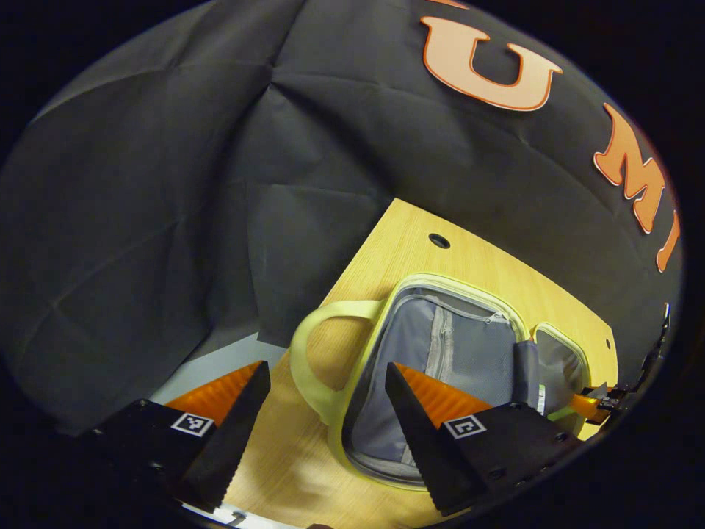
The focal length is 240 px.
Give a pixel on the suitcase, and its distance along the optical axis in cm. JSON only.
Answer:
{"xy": [433, 353], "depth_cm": 26.6}

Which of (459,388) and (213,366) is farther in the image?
(213,366)

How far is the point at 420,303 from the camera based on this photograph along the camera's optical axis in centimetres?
32.6

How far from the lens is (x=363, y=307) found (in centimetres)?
27.8

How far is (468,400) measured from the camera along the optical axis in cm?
8.7

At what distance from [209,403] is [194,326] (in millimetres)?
929

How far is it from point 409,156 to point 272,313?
0.943m

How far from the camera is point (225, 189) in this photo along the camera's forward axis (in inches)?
22.20

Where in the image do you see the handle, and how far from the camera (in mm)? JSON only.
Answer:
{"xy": [300, 354], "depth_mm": 210}

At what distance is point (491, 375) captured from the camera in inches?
9.52

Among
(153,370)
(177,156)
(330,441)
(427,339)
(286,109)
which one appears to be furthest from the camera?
(153,370)

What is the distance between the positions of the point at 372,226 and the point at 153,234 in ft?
2.031

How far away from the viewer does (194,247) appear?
0.570 metres

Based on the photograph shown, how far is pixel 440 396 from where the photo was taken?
95 mm

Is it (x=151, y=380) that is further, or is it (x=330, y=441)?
(x=151, y=380)

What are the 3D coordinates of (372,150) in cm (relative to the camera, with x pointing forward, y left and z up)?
(55.1, -6.0, 34.0)

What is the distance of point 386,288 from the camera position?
38.1 centimetres

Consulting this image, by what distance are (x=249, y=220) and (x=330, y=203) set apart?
27.5cm

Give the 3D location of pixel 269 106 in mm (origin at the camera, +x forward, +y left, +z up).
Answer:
(447, 199, 463)
